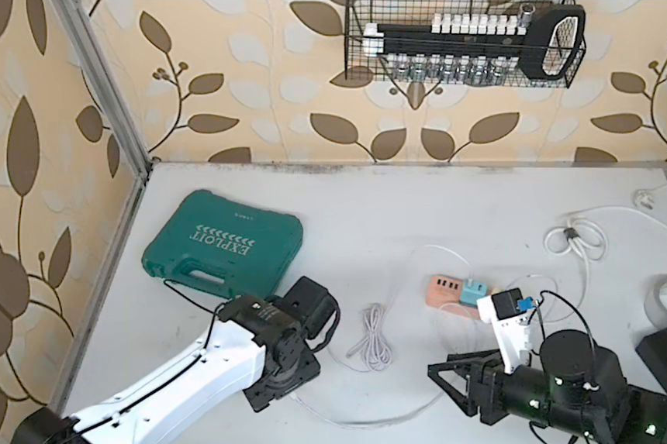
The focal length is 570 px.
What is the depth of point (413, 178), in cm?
122.9
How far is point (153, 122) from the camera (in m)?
1.20
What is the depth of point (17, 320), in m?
0.86
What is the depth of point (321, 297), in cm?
69.0
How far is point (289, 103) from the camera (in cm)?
114.5
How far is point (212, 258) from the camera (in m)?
1.02
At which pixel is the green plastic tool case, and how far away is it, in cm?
(205, 239), 104.1 cm
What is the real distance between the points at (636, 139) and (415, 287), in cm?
58.4
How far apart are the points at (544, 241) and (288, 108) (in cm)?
56.9
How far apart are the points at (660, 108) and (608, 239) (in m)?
0.29
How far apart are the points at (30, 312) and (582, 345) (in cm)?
82.0
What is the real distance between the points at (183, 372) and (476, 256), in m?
0.67
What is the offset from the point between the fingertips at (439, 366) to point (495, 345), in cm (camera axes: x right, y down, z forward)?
5.6, -4.4, -7.5
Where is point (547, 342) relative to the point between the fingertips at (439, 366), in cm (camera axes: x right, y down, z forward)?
9.4, -6.1, -14.5
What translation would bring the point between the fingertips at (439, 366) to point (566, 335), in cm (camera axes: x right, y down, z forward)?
11.3, -6.8, -14.7
